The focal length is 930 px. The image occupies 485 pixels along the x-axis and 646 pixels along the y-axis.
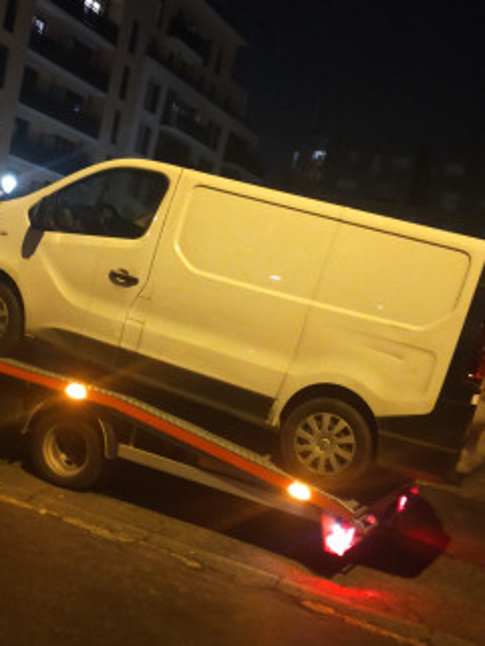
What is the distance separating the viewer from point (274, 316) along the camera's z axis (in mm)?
6949

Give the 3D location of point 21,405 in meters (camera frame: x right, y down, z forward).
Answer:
(-1.89, 0.70, 7.77)

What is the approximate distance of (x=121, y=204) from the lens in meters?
7.55

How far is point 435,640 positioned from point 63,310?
12.7ft

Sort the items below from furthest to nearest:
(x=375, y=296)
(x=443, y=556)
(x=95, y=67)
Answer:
(x=95, y=67)
(x=443, y=556)
(x=375, y=296)

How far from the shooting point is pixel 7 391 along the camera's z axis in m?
7.79

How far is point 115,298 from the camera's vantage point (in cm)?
747

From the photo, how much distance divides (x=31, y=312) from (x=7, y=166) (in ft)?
127

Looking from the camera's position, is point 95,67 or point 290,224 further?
point 95,67

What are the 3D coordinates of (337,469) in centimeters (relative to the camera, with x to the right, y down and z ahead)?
(70, 109, 688)

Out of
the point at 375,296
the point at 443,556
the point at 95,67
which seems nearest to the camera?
the point at 375,296

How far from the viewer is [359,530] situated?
6.58 meters

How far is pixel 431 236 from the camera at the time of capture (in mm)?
6655

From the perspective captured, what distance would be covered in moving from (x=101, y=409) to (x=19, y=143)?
132 ft

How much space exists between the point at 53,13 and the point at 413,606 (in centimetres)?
4410

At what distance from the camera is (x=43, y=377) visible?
7.56 m

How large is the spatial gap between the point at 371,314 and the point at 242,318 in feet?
3.18

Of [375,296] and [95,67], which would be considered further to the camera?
[95,67]

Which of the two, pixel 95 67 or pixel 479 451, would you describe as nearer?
pixel 479 451

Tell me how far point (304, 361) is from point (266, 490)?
994 millimetres

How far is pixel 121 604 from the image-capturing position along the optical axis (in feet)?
18.3

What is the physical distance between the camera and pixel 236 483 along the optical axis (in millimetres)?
7003

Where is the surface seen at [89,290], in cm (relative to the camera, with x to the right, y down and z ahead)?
(-125, -26, 755)
